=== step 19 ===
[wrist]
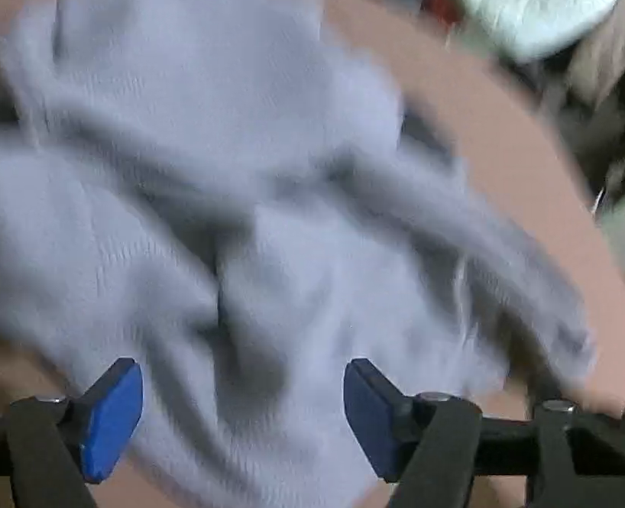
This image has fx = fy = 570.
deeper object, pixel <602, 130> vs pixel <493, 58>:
Pixel <602, 130>
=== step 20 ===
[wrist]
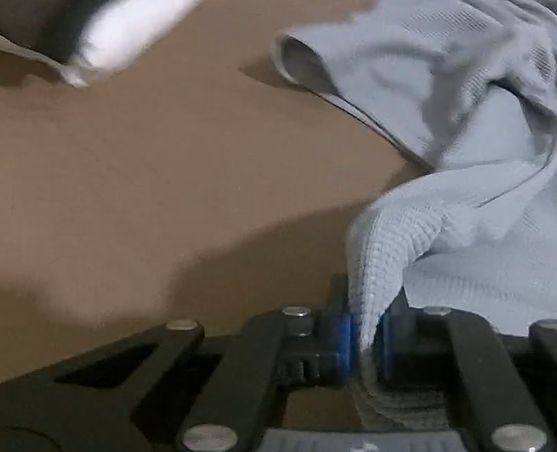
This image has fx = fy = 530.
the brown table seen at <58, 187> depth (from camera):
33 centimetres
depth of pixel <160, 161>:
34 centimetres
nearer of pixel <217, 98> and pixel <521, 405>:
Pixel <521, 405>
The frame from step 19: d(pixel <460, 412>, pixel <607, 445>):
3 centimetres
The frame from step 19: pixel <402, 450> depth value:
10 centimetres
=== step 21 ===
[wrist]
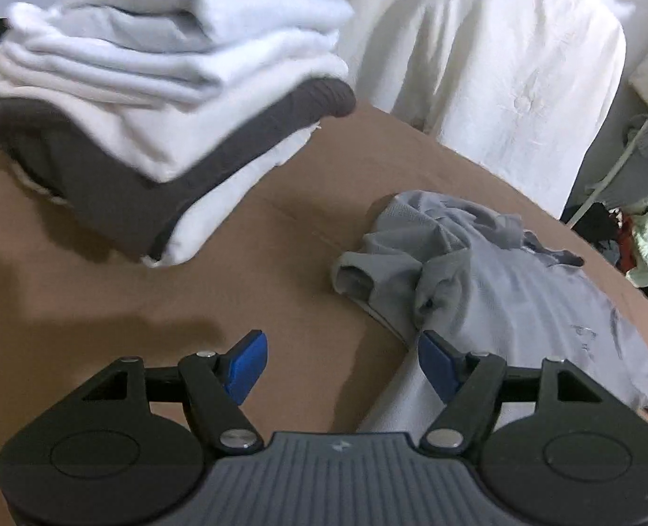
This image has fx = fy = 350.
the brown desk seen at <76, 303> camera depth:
26 centimetres
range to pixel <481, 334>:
38 centimetres
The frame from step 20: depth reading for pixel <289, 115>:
36 centimetres
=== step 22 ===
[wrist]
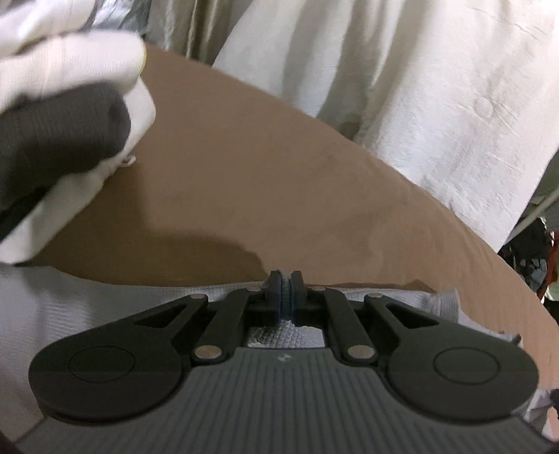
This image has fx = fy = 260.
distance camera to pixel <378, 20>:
35 centimetres
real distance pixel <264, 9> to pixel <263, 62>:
15 centimetres
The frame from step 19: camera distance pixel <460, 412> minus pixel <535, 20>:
-98 centimetres
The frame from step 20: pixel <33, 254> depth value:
30 centimetres
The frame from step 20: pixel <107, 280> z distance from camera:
29 centimetres
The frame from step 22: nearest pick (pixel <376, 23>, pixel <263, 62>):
Pixel <376, 23>
